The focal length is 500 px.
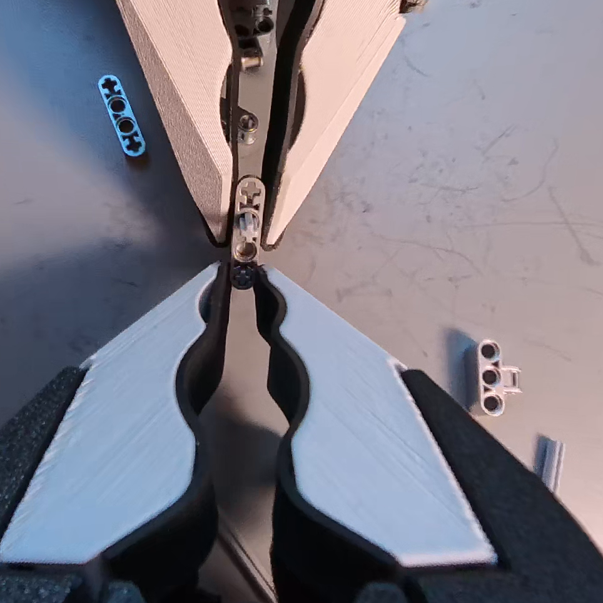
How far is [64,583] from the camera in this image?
56mm

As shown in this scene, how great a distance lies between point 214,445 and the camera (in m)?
0.145

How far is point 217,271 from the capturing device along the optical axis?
12.9 centimetres

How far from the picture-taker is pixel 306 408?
87 mm

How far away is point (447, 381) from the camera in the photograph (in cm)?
16.6

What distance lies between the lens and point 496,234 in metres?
0.184

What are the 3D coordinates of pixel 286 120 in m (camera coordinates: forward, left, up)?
(0.126, 0.005, 0.044)

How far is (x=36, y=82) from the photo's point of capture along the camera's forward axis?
0.539ft

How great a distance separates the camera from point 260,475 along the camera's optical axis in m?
0.146

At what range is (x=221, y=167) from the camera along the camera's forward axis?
126mm
